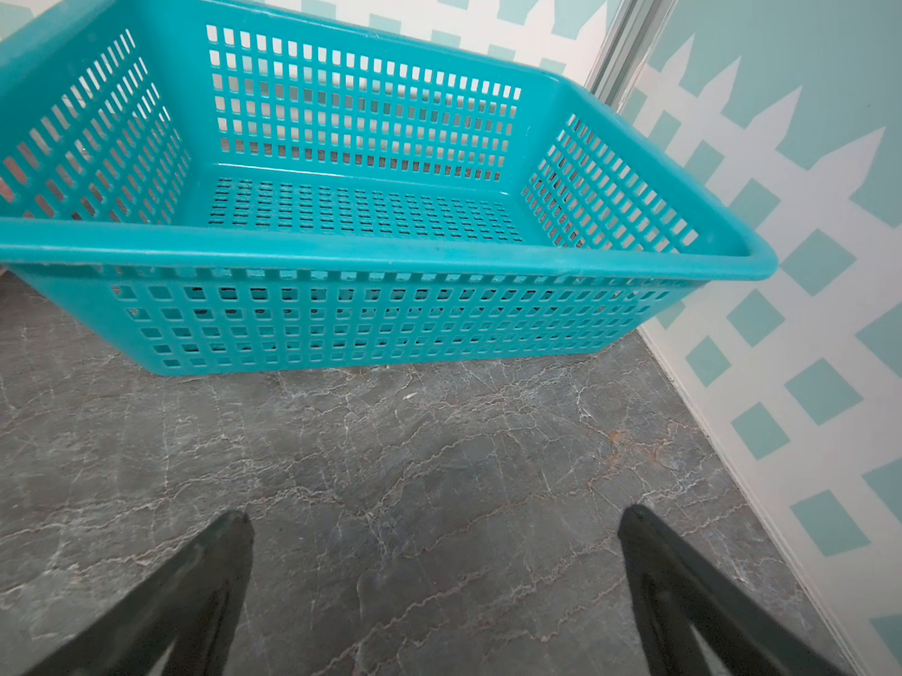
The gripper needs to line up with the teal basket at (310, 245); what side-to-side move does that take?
left 3.9cm
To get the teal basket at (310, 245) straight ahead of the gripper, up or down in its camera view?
up
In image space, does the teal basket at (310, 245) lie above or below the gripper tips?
above
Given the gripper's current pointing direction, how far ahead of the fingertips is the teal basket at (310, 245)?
5.3cm
